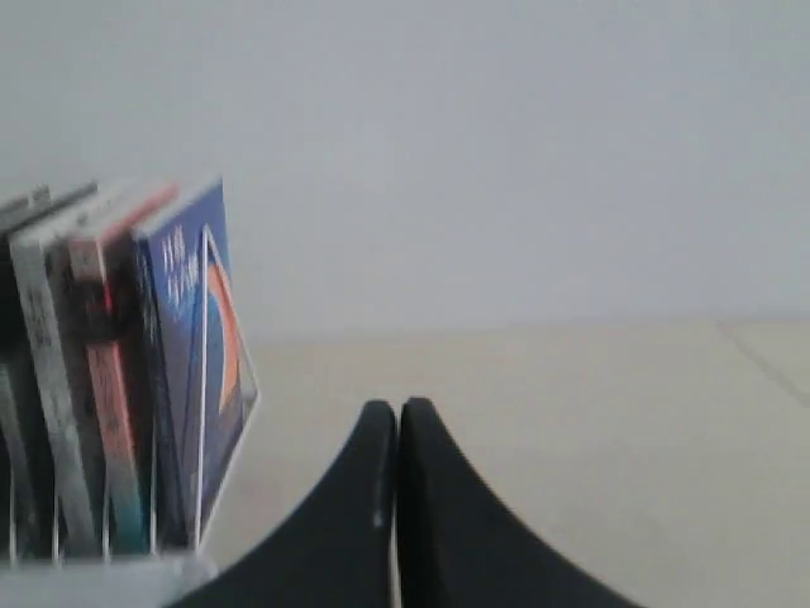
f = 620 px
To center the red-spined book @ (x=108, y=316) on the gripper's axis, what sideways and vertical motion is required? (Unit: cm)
Move 17.2 centimetres left and 8.0 centimetres down.
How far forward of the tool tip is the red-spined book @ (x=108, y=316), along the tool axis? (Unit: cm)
Approximately 24.4 centimetres.
